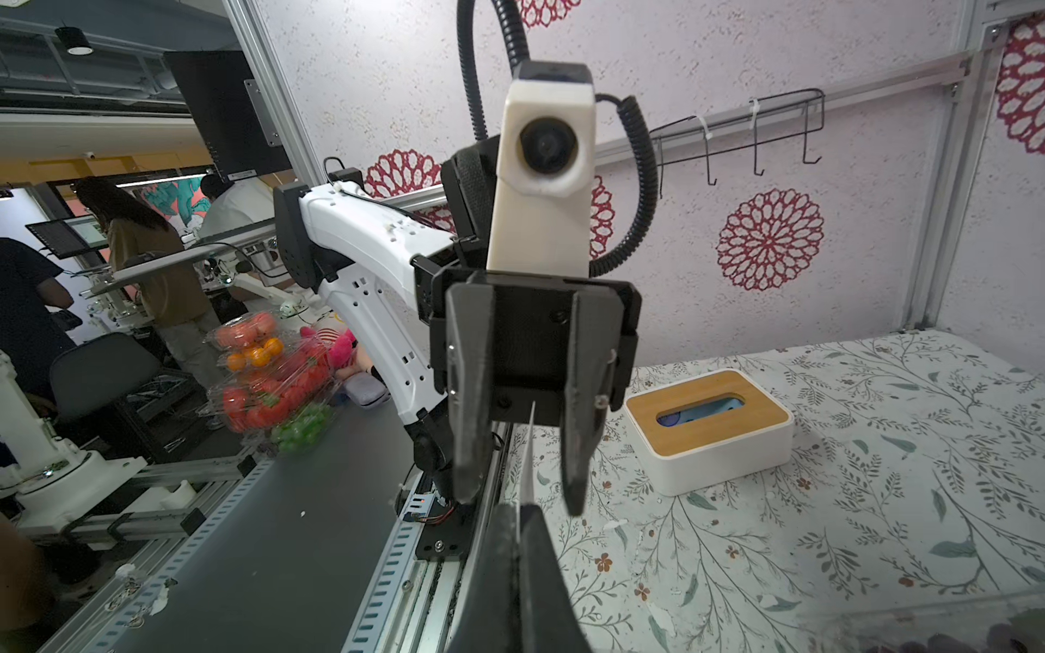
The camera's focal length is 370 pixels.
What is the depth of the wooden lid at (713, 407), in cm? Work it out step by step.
True span ≈ 17.0 cm
Edges: (640, 429), (763, 393)
Apparent span = sqrt((763 - 640)^2 + (429 - 393)^2) = 128 px
Depth = focal length * true span / apparent span = 370 * 17.0 / 128 = 49.1 cm
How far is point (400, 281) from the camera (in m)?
0.334
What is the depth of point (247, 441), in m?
0.716
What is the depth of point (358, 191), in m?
0.387
